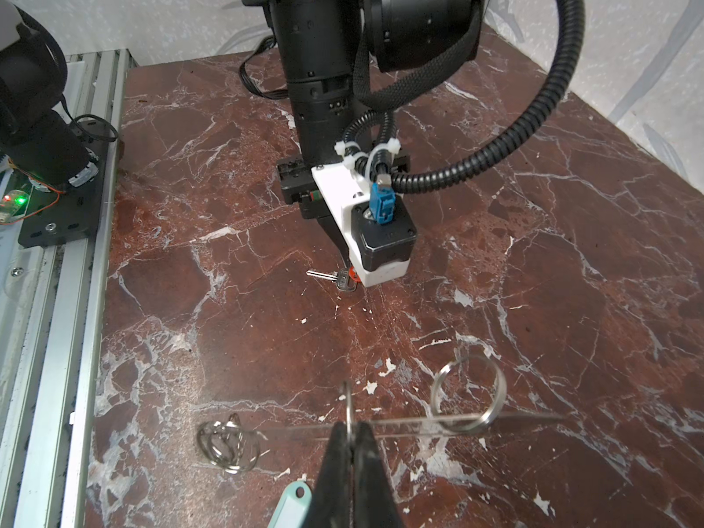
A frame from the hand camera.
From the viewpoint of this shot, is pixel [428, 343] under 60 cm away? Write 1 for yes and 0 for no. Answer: 1
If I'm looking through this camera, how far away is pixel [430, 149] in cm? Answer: Depth: 41.9 cm.
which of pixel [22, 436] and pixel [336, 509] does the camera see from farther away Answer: Pixel [22, 436], I'd say.
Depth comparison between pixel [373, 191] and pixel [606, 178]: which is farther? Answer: Pixel [606, 178] is further away.
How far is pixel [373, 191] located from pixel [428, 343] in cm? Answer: I'd say 16.7 cm.
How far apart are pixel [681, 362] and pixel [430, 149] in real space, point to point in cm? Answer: Estimated: 33.4 cm.
